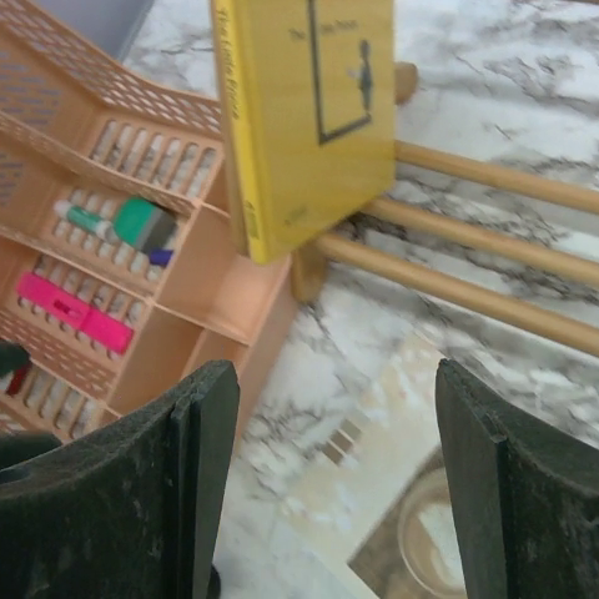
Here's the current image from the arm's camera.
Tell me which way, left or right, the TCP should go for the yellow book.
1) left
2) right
1

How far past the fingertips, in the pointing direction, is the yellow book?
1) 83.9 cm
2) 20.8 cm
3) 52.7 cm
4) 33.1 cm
2

